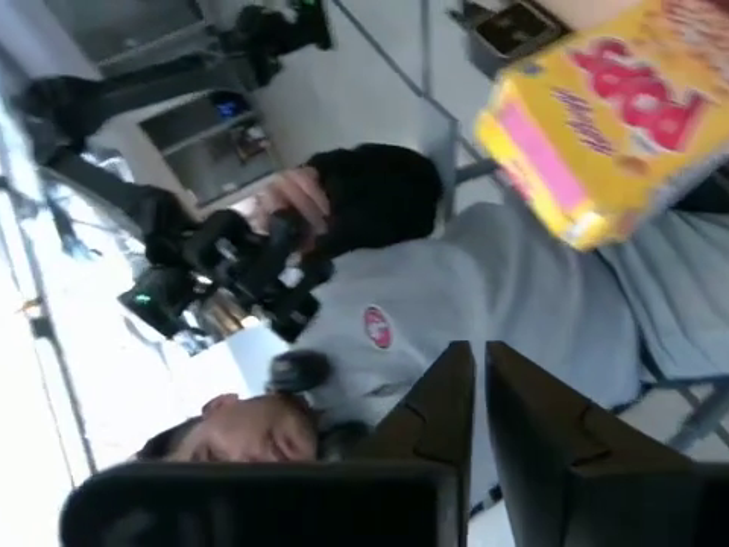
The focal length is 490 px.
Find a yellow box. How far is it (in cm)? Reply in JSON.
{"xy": [614, 111], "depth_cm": 19.2}
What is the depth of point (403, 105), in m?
2.827
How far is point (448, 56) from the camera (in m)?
2.149
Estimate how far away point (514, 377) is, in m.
0.085
